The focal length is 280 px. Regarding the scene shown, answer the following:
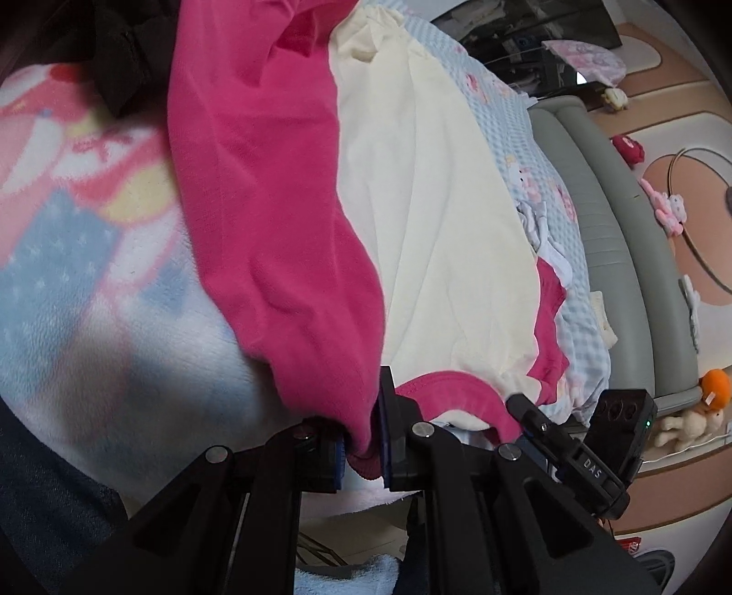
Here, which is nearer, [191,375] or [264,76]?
[191,375]

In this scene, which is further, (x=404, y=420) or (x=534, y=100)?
(x=534, y=100)

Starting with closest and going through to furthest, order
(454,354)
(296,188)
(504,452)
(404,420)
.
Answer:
(504,452), (404,420), (296,188), (454,354)

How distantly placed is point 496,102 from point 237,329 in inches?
42.26

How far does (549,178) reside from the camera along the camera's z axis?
2.366ft

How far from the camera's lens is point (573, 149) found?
888mm

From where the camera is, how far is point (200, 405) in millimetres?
74

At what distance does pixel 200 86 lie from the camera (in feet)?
0.26

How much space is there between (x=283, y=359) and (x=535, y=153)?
1044 mm

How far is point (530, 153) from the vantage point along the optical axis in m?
0.70

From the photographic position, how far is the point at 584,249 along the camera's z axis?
0.74m

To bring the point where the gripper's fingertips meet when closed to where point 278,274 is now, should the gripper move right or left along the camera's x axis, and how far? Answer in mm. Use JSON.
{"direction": "left", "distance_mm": 28}

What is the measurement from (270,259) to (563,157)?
54.30 inches

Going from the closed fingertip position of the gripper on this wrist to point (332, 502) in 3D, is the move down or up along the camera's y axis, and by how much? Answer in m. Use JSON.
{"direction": "down", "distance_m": 0.073}

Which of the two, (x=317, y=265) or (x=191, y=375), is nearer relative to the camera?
(x=191, y=375)

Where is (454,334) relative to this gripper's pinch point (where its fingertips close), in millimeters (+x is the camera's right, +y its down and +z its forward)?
(74, -10, 82)

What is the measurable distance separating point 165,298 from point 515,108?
4.122 feet

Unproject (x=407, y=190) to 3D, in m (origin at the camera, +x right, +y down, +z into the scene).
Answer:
(0.037, -0.088, 0.207)

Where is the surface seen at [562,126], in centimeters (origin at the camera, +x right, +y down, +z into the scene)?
(104.1, -90.7, 95.3)

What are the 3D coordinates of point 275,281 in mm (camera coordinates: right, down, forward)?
(-29, -7, 93)

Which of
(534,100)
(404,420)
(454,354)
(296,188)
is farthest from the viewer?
(534,100)

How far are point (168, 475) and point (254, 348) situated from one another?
5.5cm

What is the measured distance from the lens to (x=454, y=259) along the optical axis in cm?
24.3

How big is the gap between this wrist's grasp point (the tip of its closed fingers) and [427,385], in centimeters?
4.6

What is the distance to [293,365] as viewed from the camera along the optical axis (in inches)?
3.35

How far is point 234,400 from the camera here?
0.08m

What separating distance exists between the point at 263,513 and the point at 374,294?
3.35 inches
